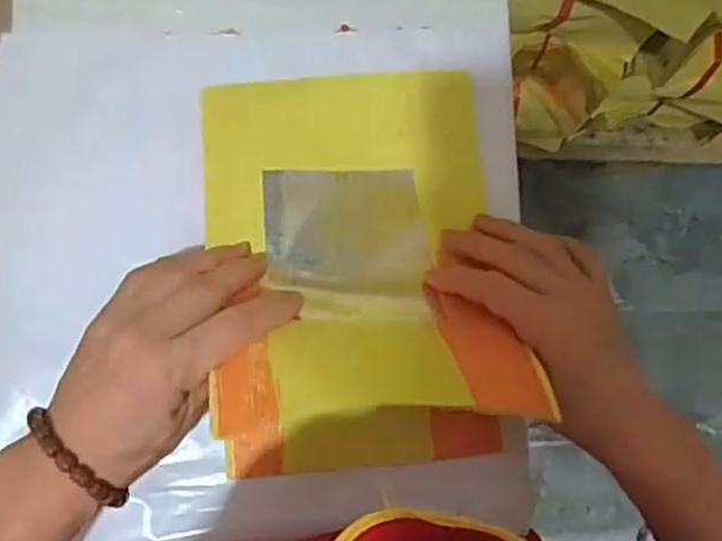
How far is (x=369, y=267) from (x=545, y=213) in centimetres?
102.9

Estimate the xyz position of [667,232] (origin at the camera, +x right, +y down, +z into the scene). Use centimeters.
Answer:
(58.9, -7.3, 140.5)

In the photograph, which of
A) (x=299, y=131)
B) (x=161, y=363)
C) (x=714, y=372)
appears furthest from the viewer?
(x=714, y=372)

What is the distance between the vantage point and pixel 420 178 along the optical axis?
0.428 m

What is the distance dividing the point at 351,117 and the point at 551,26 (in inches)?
21.29

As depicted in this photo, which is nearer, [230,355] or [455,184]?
[230,355]

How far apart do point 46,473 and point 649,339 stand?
1.249 m

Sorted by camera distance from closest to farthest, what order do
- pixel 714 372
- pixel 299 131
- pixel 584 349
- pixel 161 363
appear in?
pixel 161 363 → pixel 584 349 → pixel 299 131 → pixel 714 372

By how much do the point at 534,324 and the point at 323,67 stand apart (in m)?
0.205

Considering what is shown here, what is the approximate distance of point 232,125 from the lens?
0.417 m

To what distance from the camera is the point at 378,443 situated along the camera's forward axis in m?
0.410

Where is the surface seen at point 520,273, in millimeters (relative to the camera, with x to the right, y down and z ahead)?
(82, 1, 374)

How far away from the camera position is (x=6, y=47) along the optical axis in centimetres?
42.4

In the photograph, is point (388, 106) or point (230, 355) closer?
point (230, 355)

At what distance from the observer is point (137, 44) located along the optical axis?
0.434 metres

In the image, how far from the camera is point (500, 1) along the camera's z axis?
46.0 cm

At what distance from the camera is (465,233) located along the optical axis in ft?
1.323

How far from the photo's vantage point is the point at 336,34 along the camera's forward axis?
0.447 metres

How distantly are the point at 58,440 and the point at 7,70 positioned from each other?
0.224 meters

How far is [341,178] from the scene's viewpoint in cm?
42.5

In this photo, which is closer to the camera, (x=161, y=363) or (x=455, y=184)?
(x=161, y=363)

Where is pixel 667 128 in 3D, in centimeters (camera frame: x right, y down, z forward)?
(55.1, -25.4, 131.4)

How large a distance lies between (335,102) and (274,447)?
7.90 inches
